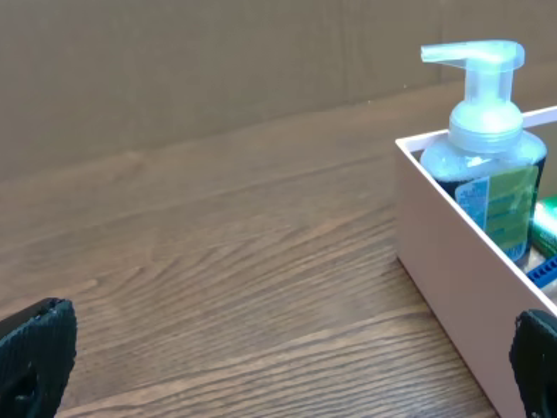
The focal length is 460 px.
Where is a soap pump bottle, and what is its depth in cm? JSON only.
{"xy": [484, 162], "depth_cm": 27.8}
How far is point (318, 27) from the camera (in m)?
0.60
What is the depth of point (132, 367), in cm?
30.4
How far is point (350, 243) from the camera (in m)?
0.39
